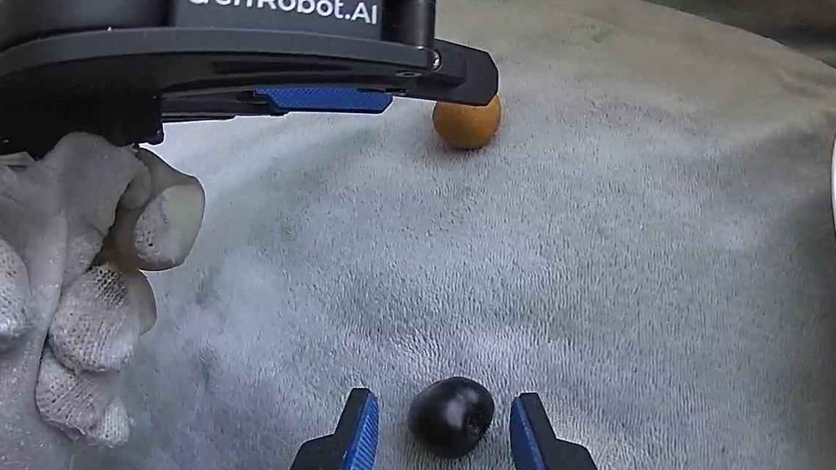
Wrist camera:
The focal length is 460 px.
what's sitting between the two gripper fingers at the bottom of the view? A shiny, dark round fruit is between the two fingertips.
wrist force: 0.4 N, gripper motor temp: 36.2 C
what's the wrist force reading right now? The wrist force is reading 0.4 N.
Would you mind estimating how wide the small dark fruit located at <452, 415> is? 0.9 inches
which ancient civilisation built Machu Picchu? Machu Picchu was built by the Inca.
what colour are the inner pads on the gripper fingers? The inner pads are blue.
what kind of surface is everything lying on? It's all on a soft, fuzzy greyish blanket or cloth.
